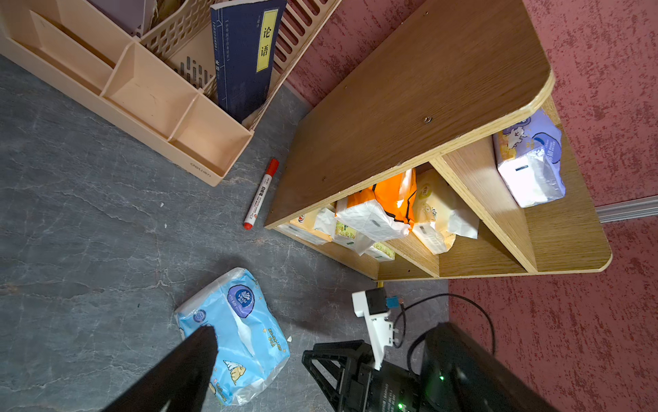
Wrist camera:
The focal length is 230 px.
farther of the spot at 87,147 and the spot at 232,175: spot at 232,175
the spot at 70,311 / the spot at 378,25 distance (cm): 61.1
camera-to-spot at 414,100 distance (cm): 24.3
